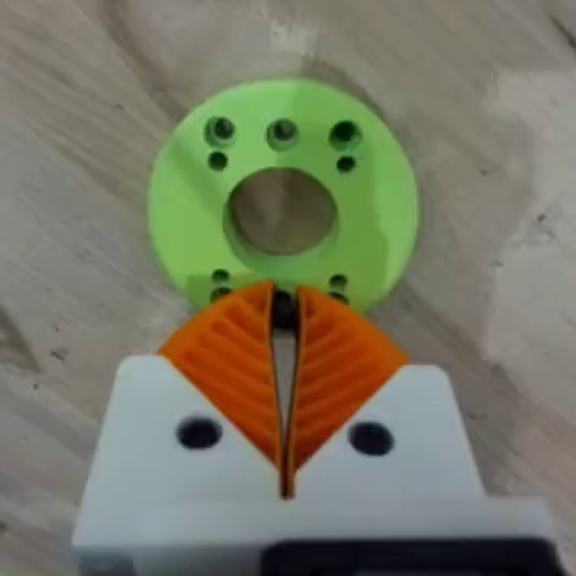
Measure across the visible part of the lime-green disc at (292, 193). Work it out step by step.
Physical size ≈ 9.0 cm
Opposite edges: (149, 189), (416, 197)
Size in pixels = √((416 - 149)² + (197 - 189)²) = 267 px
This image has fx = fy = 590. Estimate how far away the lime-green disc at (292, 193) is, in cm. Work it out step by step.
Distance = focal length × physical size / size in pixels = 590 × 9.0 / 267 = 19.9 cm
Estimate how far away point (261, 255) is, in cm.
21.0
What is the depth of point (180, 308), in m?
0.229
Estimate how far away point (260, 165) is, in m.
0.199
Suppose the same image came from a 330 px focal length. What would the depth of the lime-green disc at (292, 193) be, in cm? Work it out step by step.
Distance = focal length × physical size / size in pixels = 330 × 9.0 / 267 = 11.1 cm
